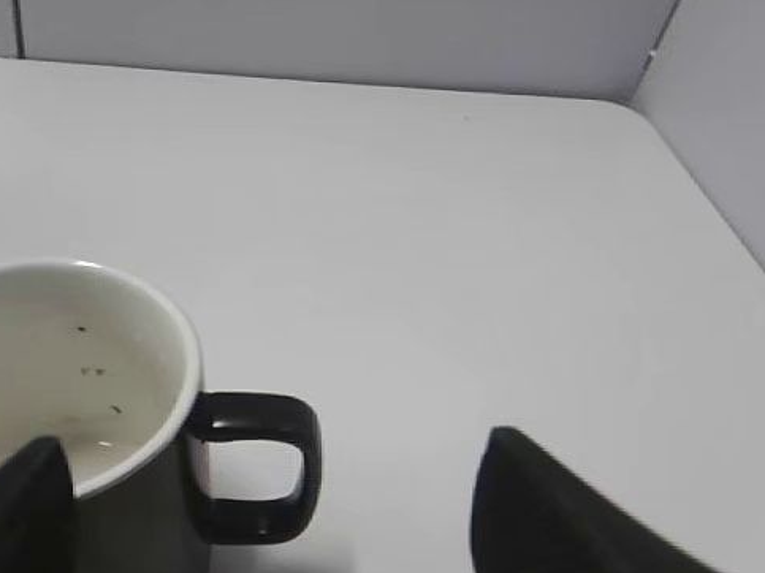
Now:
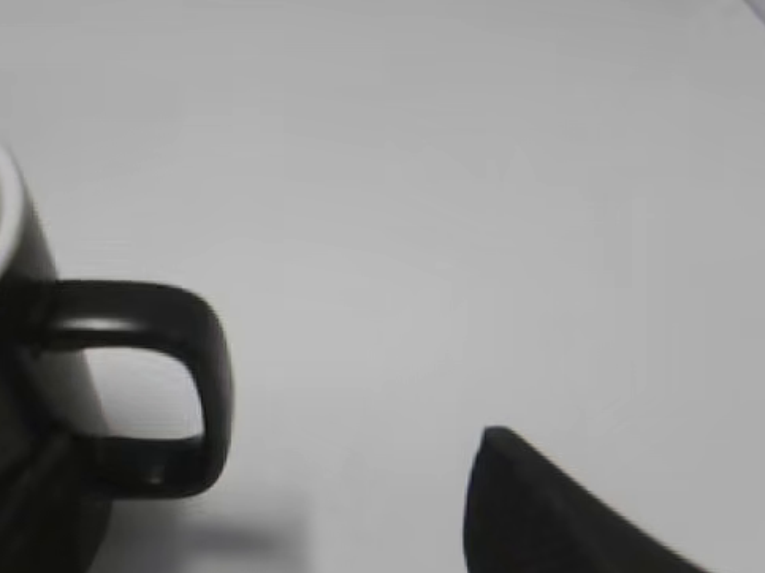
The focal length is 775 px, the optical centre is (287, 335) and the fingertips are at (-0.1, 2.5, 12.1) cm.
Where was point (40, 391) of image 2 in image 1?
[194, 470]
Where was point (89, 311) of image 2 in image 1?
[231, 414]
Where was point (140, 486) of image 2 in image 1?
[248, 535]
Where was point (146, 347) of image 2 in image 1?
[269, 438]
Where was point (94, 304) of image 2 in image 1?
[233, 409]
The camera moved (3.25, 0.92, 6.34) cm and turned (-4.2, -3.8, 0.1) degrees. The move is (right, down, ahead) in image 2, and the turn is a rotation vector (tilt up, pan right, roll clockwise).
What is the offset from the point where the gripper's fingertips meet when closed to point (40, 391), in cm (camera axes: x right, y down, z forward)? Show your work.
Same point in image 1: (194, 470)
Lens distortion: small
Corrected for the turn = (194, 470) rotated by (4.2, 3.8, -0.1) degrees = (247, 412)
Parallax in x = 247 - 40 = 207 px
Pixels from centre = 247 - 287 = -40 px
Depth = (focal length * move right - pixels from centre * move ahead) / parallax = (775 * 3.25 - (-40) * 6.34) / 207 = (2518.75 - (-253.6)) / 207 = 2772.35 / 207 = 13.4 cm
Right of the camera = (x - centre x) * depth / focal length = (40 - 287) * 13.4 / 775 = -4.3 cm
Down from the camera = (y - centre y) * depth / focal length = (391 - 335) * 13.4 / 775 = 1.0 cm
Offset = (right, down, depth) - fingertips = (-4.3, 1.0, 13.4) - (-0.1, 2.5, 12.1) = (-4.2, -1.5, 1.3) cm
If I closed now, would that point be between the fingertips? no
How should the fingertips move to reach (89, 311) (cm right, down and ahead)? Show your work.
Same point in image 1: (231, 414)
Lens distortion: small
Corrected for the turn = (231, 414) rotated by (4.2, 3.8, -0.1) degrees = (283, 357)
Parallax in x = 283 - 89 = 194 px
Pixels from centre = 283 - 287 = -4 px
Depth = (focal length * move right - pixels from centre * move ahead) / parallax = (775 * 3.25 - (-4) * 6.34) / 194 = (2518.75 - (-25.36)) / 194 = 2544.11 / 194 = 13.1 cm
Right of the camera = (x - centre x) * depth / focal length = (89 - 287) * 13.1 / 775 = -3.3 cm
Down from the camera = (y - centre y) * depth / focal length = (311 - 335) * 13.1 / 775 = -0.4 cm
Offset = (right, down, depth) - fingertips = (-3.3, -0.4, 13.1) - (-0.1, 2.5, 12.1) = (-3.2, -2.9, 1.0) cm
If I closed now, would that point be between the fingertips? no
